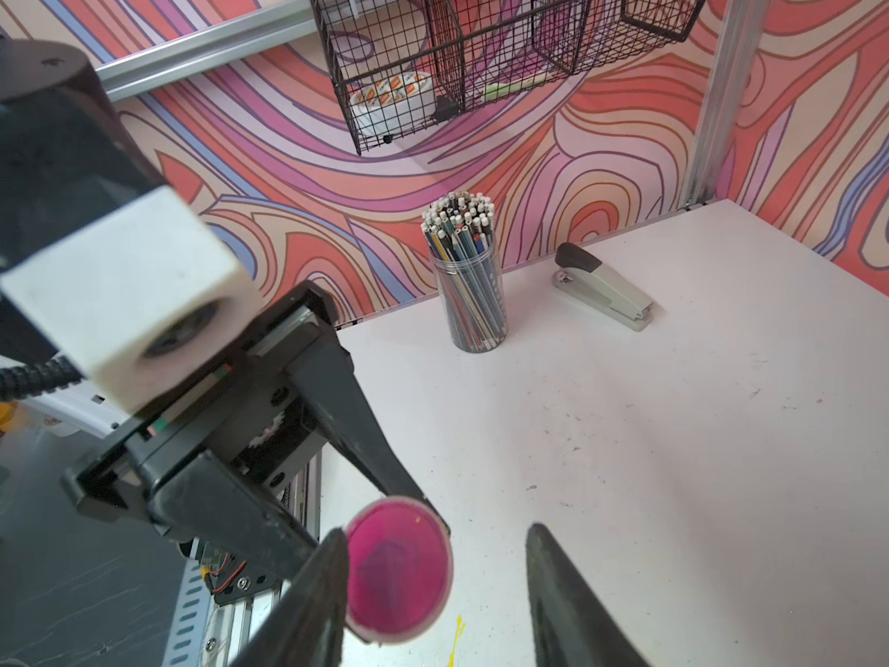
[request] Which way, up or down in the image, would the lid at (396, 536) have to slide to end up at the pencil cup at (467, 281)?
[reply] up
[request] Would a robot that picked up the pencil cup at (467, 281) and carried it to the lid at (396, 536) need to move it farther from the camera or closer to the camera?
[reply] closer
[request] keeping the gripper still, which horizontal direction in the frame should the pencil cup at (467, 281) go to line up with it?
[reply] left
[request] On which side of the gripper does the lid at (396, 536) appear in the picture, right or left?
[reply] left
